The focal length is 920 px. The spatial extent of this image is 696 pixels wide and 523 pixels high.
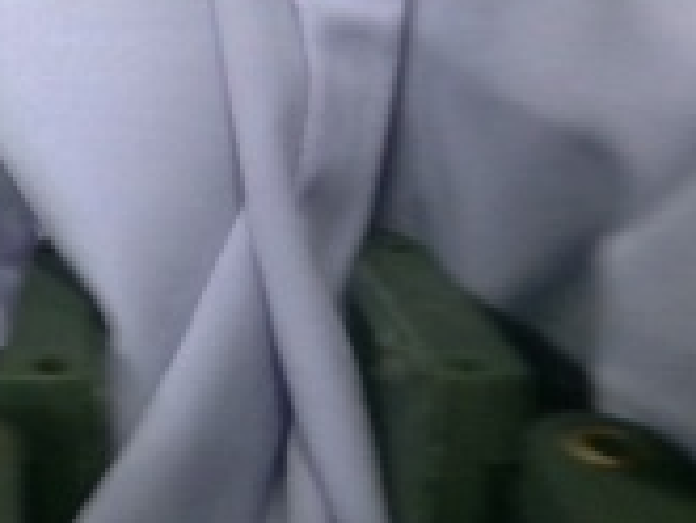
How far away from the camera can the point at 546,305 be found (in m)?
0.089

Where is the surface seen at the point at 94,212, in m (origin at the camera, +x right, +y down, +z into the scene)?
(-0.024, -0.005, 0.084)

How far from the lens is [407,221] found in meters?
0.099

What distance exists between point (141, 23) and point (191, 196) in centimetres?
1.9

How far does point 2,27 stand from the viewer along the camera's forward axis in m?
0.088

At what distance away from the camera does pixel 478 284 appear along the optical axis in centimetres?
9.4

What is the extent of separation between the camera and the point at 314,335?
8.4 cm

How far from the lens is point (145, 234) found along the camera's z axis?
8.4 centimetres

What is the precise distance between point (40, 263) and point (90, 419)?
22 mm

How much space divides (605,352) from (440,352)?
0.013m

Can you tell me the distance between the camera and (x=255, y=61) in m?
0.088

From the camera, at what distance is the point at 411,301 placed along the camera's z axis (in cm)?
8.8

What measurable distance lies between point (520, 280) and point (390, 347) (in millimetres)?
15

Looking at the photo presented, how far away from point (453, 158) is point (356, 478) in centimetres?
3.2

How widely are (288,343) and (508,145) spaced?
1.04 inches

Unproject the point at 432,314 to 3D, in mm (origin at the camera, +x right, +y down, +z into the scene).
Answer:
(7, 5, 86)

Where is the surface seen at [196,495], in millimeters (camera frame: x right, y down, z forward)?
(-13, 20, 77)

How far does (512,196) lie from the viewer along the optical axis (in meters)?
0.088
